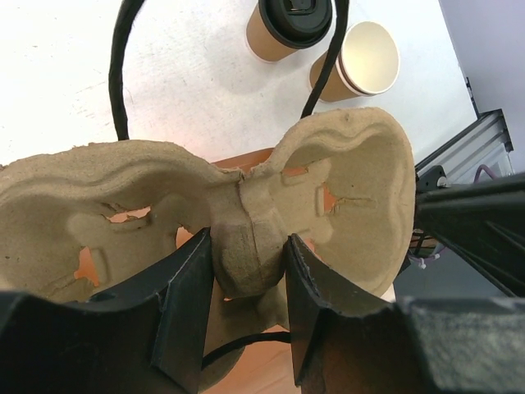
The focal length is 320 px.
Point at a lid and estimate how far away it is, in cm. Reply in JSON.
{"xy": [301, 22], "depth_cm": 35.0}
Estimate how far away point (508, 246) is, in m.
0.162
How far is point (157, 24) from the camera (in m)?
0.389
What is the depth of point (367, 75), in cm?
38.8
